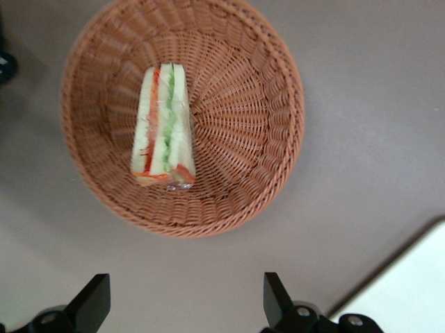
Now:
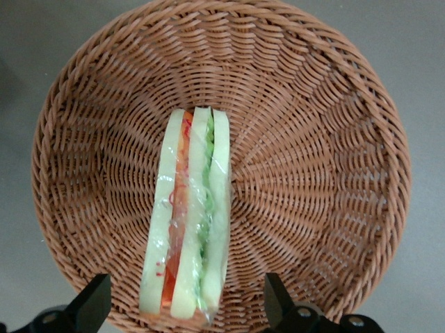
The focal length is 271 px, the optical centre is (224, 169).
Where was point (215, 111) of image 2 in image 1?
[174, 65]
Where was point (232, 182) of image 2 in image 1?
[194, 113]
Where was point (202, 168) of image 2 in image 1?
[166, 99]
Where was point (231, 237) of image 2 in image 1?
[200, 155]
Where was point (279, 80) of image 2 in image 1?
[218, 38]
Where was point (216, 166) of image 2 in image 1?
[176, 97]
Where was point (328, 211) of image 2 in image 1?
[265, 129]
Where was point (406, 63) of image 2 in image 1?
[305, 15]
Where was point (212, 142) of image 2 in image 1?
[173, 84]
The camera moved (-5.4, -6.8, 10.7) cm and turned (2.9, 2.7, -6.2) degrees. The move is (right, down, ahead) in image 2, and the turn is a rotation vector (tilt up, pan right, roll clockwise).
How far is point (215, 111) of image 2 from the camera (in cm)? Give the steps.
Match in image 1: (174, 65)
Lens distortion: small
Without the rotation = (174, 65) rotated by (-2.9, -2.7, 6.2) degrees = (172, 74)
Shift in x = 172 - 215 = -43 px
Pixels from centre = 172 - 224 = -52 px
Depth = (focal length * move right - pixels from centre * move ahead) / shift = (271 * (-5.4) - (-52) * 10.7) / (-43) = (-1463.4 - (-556.4)) / (-43) = -907 / (-43) = 21.1 cm
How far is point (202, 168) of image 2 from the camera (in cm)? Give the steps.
Match in image 1: (166, 99)
Lens distortion: small
Without the rotation = (166, 99) rotated by (-2.9, -2.7, 6.2) degrees = (161, 106)
Shift in y = 106 - 168 = -62 px
Pixels from centre = 106 - 169 = -63 px
Depth = (focal length * move down - pixels from centre * move ahead) / shift = (271 * (-6.8) - (-63) * 10.7) / (-62) = (-1842.8 - (-674.1)) / (-62) = -1168.7 / (-62) = 18.9 cm
